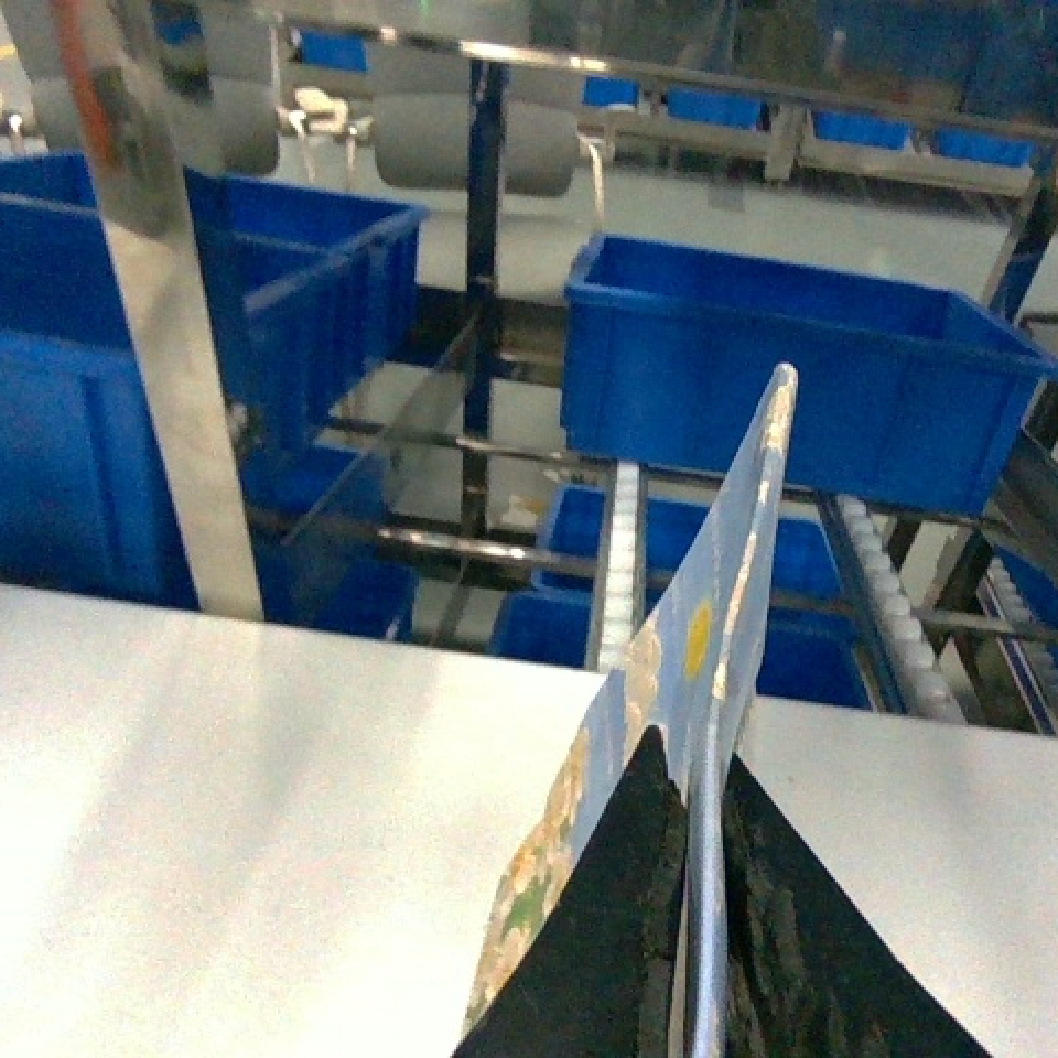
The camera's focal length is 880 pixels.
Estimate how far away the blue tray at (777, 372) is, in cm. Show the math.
Real size: about 44.0 cm
Edges: (569, 338), (1022, 413)
Apparent size = sqrt((1022 - 569)^2 + (413 - 338)^2) = 459 px
Depth = focal length * real size / apparent size = 880 * 44.0 / 459 = 84.4 cm
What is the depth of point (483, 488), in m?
1.300
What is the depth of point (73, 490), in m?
0.540
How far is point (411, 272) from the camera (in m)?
1.065
